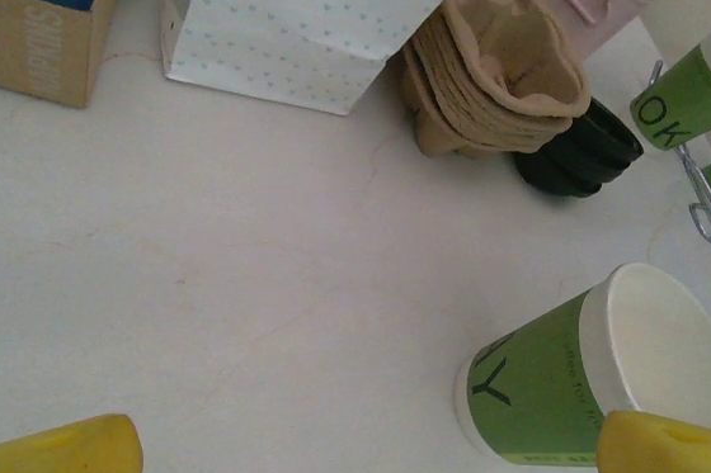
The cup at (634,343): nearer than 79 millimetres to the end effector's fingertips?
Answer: nope
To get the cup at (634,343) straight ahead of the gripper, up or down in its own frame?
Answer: down
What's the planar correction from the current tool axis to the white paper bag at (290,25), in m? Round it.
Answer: left 0.04 metres, up 0.07 metres
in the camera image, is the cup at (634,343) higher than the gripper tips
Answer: yep
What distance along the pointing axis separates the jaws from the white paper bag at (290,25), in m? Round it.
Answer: ~0.20 metres
